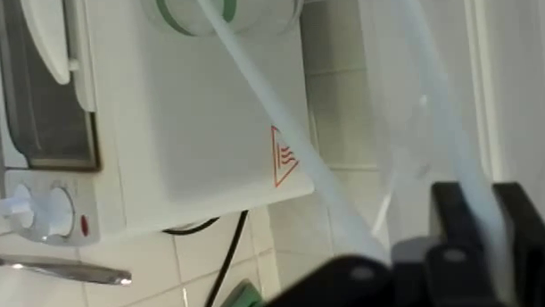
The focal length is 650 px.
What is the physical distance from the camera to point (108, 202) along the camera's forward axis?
51.3cm

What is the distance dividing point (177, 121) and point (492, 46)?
0.347m

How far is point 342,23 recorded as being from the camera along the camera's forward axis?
2.308ft

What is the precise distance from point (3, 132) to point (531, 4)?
20.82 inches

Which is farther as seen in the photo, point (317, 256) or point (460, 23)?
point (317, 256)

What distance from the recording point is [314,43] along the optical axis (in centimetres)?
74.1

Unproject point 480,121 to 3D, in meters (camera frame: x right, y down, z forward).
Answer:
(0.080, -0.012, 0.245)

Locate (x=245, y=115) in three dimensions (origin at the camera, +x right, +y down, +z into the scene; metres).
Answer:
(-0.022, -0.034, 0.590)

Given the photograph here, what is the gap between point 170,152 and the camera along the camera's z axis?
54.3 centimetres

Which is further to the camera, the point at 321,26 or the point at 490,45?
the point at 321,26

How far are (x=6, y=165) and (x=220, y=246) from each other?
276 millimetres

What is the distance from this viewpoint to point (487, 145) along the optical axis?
0.245 m

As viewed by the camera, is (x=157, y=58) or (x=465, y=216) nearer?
(x=465, y=216)

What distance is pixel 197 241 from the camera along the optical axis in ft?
2.629

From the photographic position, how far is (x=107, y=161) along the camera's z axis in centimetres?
51.1

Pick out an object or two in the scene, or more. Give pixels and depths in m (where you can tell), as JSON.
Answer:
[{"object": "thin white plastic hanger", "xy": [265, 90]}, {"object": "spoon", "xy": [23, 262], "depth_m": 0.670}]

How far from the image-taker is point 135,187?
0.525 meters

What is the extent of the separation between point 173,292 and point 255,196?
0.238 meters
